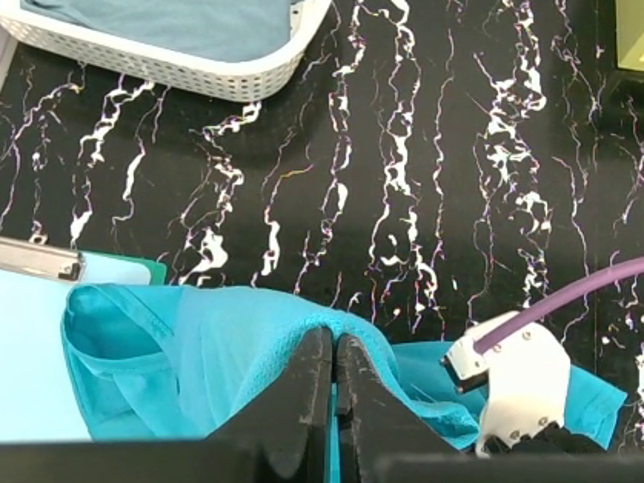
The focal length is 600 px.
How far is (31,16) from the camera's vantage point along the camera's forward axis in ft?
1.745

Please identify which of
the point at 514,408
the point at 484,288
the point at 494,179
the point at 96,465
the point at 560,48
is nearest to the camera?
the point at 96,465

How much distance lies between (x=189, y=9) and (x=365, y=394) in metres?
0.573

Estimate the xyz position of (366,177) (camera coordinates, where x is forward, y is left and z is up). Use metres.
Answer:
(0.575, -0.043, 0.060)

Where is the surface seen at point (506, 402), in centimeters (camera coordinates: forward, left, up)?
(31.6, -10.0, -8.7)

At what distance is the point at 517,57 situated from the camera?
0.626m

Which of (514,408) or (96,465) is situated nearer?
(96,465)

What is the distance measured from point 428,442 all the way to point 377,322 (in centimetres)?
44.8

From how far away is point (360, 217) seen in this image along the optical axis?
22.03 inches

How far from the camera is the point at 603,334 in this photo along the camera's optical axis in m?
0.522

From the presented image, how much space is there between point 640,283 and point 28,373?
0.545 m

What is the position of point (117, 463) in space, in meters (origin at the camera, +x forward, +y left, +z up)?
(0.034, 0.012, -0.013)

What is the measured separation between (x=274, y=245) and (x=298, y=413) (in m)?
0.459

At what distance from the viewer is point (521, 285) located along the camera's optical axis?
1.765 ft

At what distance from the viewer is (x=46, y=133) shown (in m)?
0.587

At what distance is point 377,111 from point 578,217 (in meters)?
0.220

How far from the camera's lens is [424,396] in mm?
484

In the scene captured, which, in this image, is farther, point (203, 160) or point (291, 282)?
point (203, 160)

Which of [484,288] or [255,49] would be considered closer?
[484,288]

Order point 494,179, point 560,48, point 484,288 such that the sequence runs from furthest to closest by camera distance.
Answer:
1. point 560,48
2. point 494,179
3. point 484,288

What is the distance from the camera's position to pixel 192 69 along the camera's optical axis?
0.521 m

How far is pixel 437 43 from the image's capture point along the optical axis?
0.631 m

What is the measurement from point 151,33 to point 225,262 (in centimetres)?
23.9
